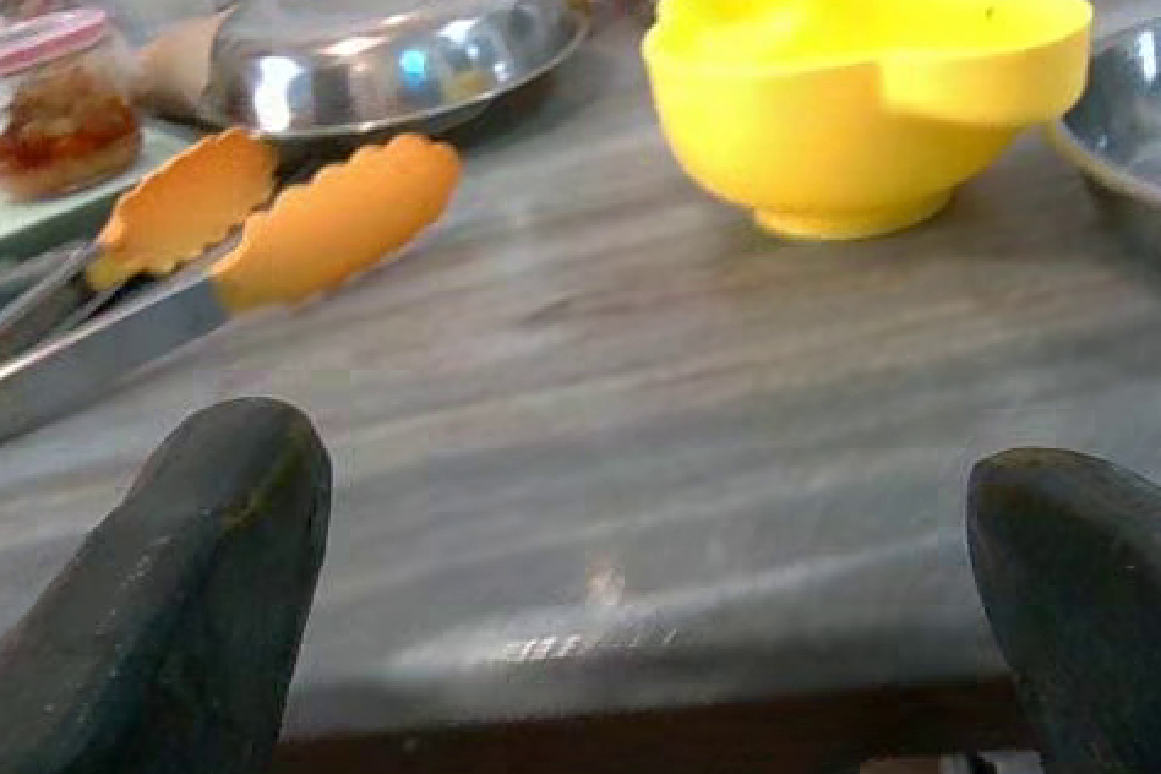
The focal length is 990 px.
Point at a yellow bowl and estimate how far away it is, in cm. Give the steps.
Position in the image: (868, 77)
Endpoints: (660, 122), (1085, 69)
Apparent span = √((1085 − 660)² + (122 − 69)²) = 428 px
Actual span ≈ 10.3 cm
Depth = focal length × actual span ÷ apparent span = 990 × 10.3 ÷ 428 = 23.8 cm
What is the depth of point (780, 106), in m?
0.239
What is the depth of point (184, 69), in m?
0.486
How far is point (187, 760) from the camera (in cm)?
6.7
